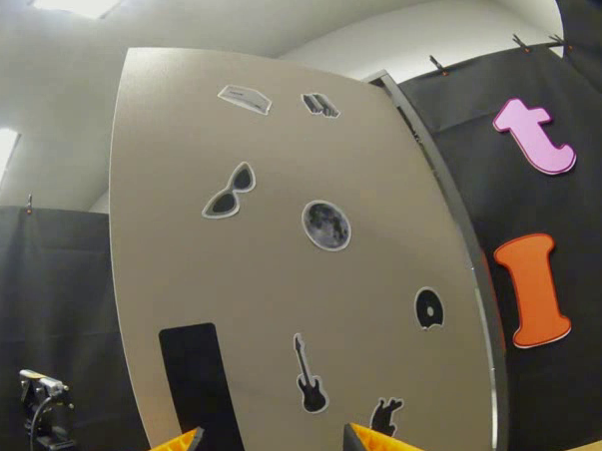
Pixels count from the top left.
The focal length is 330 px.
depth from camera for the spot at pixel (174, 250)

17.0 cm.

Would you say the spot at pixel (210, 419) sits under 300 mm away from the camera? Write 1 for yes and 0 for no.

1

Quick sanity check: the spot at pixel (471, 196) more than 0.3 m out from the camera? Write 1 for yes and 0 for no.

1

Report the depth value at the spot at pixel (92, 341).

84.5 cm.

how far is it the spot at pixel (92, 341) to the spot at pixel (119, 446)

45.0 cm.

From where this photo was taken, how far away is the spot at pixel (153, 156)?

19.0 cm.

